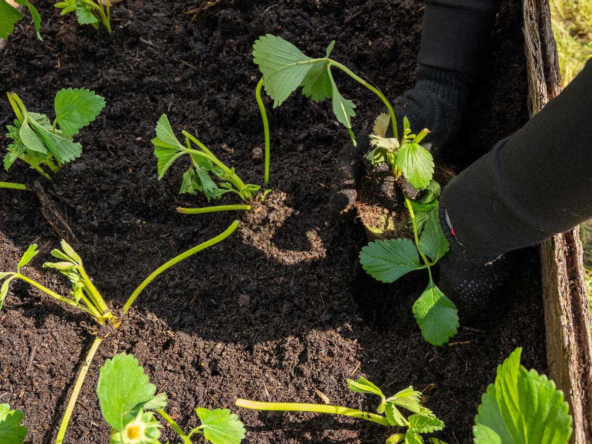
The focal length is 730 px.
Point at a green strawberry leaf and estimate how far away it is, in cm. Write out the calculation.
Pixel: (122, 389)
Endpoints: (118, 429), (127, 354)
Size in pixels = √((127 - 118)² + (429 - 354)²) = 76 px
Real size ≈ 5.3 cm
Distance from the camera = focal length × real size / size in pixels = 730 × 5.3 / 76 = 50.9 cm
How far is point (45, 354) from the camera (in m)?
0.646
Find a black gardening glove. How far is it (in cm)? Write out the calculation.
Pixel: (421, 114)
Endpoints: (332, 209), (465, 73)
Size in pixels = √((465 - 332)² + (209 - 73)²) = 190 px
Real size ≈ 18.1 cm
Distance from the camera = focal length × real size / size in pixels = 730 × 18.1 / 190 = 69.5 cm
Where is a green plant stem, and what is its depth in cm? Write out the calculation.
Pixel: (311, 409)
Endpoints: (236, 401), (386, 419)
Size in pixels = √((386 - 236)² + (419 - 401)²) = 151 px
Real size ≈ 12.4 cm
Distance from the camera = focal length × real size / size in pixels = 730 × 12.4 / 151 = 59.9 cm
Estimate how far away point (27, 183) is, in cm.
72.5
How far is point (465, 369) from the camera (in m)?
0.632
